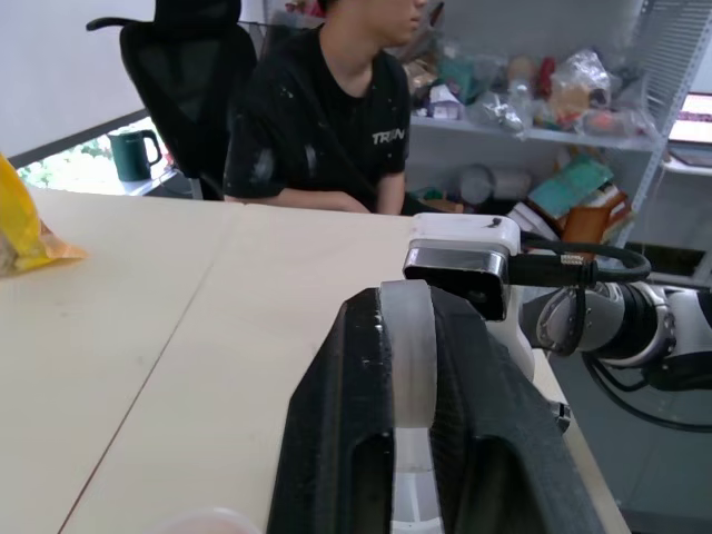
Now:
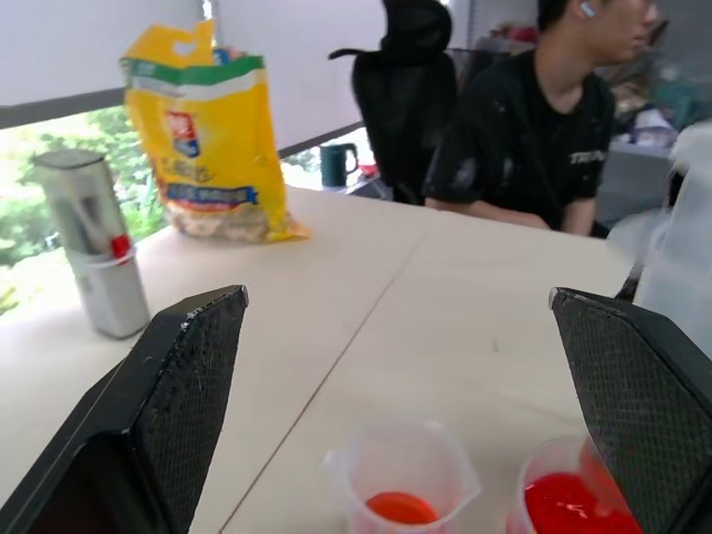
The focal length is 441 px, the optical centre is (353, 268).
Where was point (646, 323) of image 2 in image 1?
on the gripper
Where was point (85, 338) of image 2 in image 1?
out of view
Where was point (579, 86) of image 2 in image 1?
[369, 67]
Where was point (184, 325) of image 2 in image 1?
on the gripper
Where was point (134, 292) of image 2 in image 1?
out of view
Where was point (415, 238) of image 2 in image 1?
[219, 241]
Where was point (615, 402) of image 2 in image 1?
on the gripper
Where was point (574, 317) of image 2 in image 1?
on the gripper
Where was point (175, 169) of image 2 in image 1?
out of view
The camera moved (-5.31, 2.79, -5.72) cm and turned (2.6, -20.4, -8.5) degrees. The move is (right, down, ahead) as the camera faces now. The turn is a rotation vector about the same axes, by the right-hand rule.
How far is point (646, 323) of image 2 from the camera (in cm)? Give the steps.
In image 1: it moves with the camera, so can't triangulate
Depth ≈ 7.3 cm
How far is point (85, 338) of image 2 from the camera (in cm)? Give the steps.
In image 1: out of view, so can't triangulate
Depth ≈ 46.3 cm
